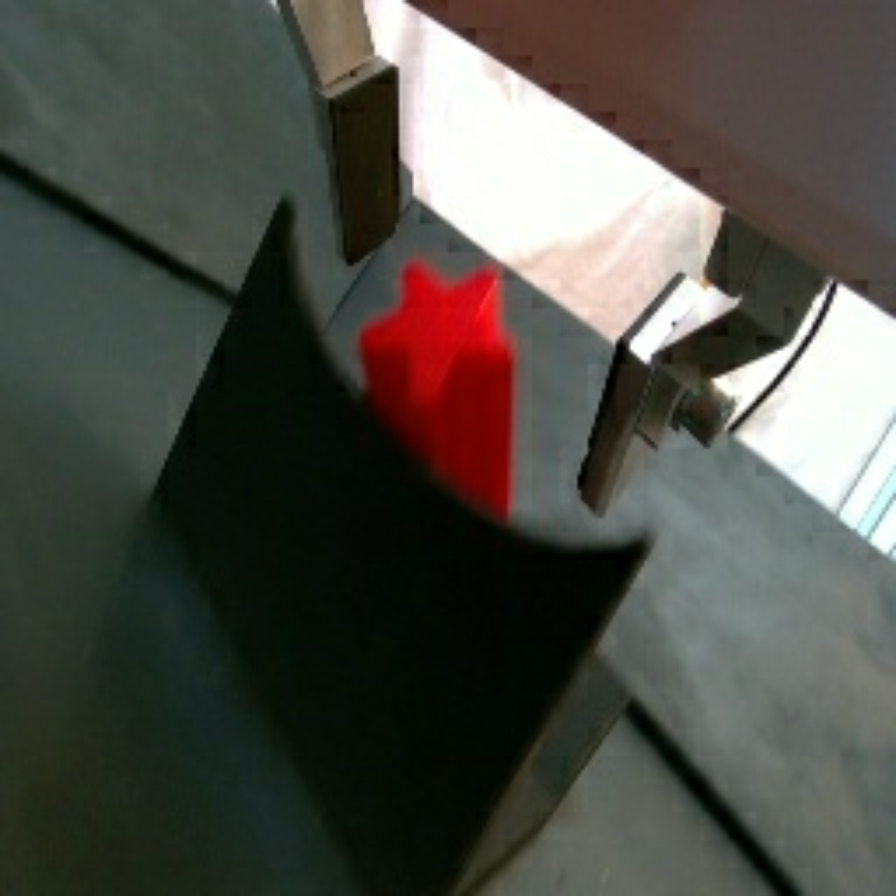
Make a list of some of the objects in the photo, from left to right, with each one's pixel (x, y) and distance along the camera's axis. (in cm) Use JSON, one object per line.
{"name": "black curved block", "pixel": [411, 649], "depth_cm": 11.2}
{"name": "red star-shaped block", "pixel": [439, 369], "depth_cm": 11.8}

